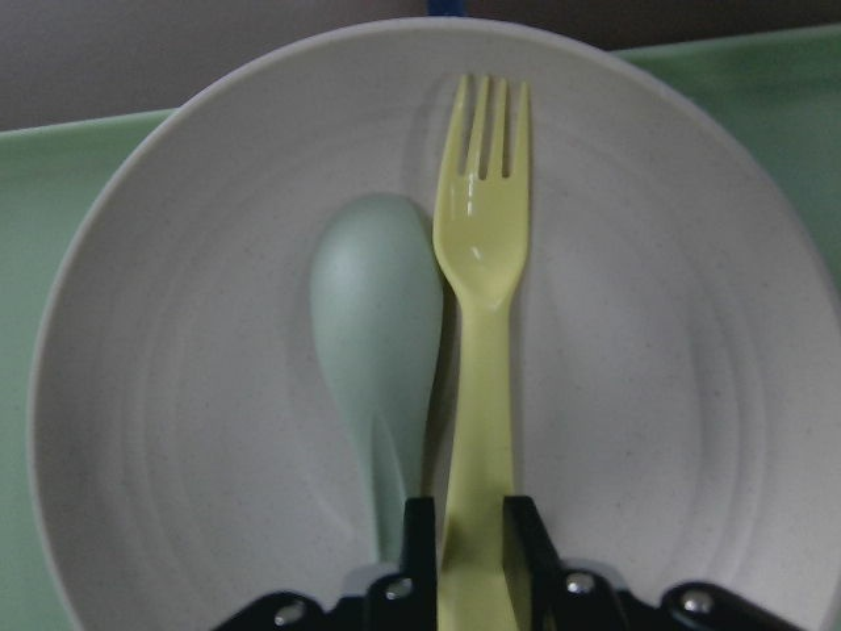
(1) Is it an upward or downward move in the gripper's image to point at the pale grey-green spoon at (375, 330)?
Solution: up
(2) What's the left-right and up-down distance between where the gripper is pointing and the round off-white shallow plate at (656, 393)? A rough figure will do.
Solution: right 5 centimeters, up 4 centimeters
(3) Where is the small pale-yellow plastic fork at (481, 263) relative to my fingertips, in my own frame? A rough figure will do.
Solution: right 0 centimeters, up 7 centimeters, forward 1 centimeter
(4) What's the camera's distance to the pale grey-green spoon at (375, 330)? A rough figure will do.
Solution: about 16 centimeters
(5) gripper to the pale grey-green spoon at (375, 330): go left or go right?
Solution: left
